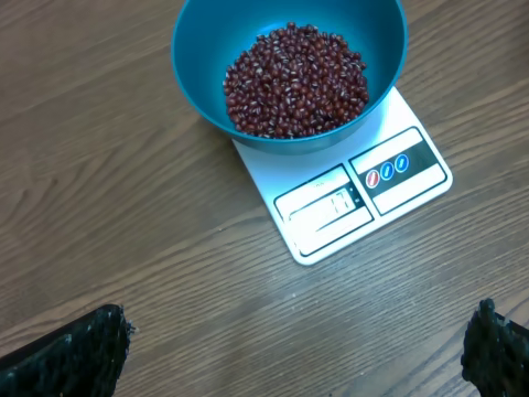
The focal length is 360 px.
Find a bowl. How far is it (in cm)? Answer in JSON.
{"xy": [220, 25], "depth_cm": 29.8}
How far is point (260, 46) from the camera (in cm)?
31.5
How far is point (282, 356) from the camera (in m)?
0.287
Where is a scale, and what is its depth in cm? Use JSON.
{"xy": [336, 191], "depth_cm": 30.4}
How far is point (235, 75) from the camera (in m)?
0.308
